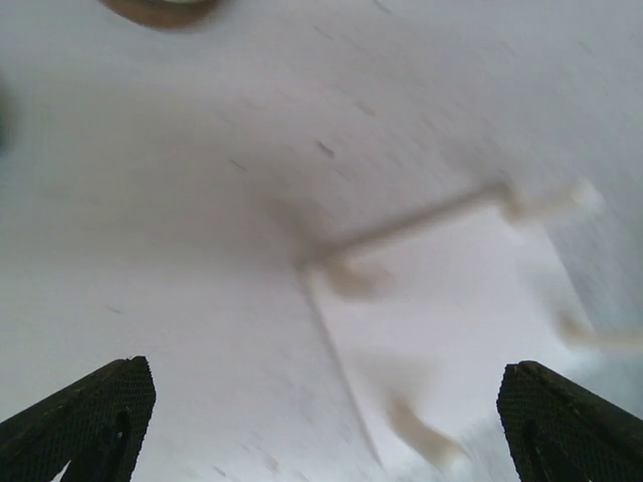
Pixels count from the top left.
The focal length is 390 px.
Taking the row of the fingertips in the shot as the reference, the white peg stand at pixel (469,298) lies above it.
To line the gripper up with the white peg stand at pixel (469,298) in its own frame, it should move 8.7 centimetres right and 6.5 centimetres down.
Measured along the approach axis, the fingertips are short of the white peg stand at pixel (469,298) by 13.8 centimetres.
